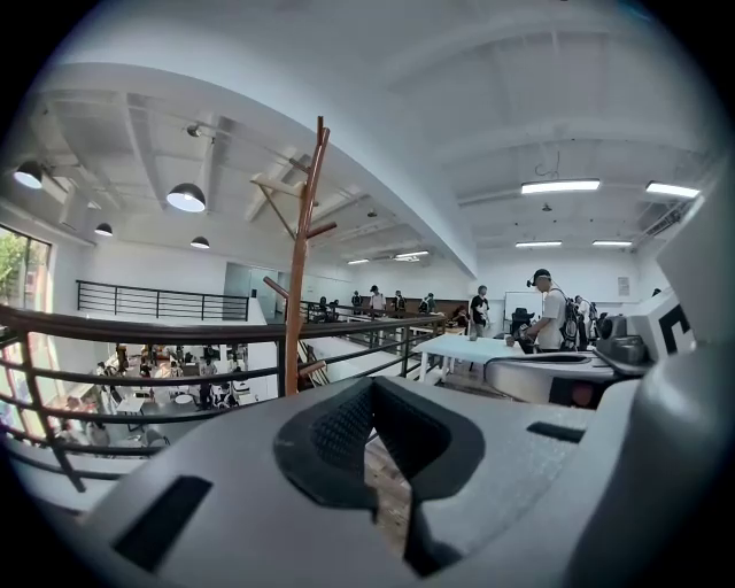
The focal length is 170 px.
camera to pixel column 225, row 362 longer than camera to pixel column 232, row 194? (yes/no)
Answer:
Yes
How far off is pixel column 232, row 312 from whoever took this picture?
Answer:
About 16.4 ft
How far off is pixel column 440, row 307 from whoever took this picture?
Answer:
About 20.2 ft
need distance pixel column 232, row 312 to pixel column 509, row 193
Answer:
About 27.3 ft
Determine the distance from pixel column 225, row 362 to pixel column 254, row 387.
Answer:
About 5.4 ft
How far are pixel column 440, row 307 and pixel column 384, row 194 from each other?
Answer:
About 17.8 ft
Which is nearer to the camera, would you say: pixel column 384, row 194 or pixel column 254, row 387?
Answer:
Pixel column 384, row 194
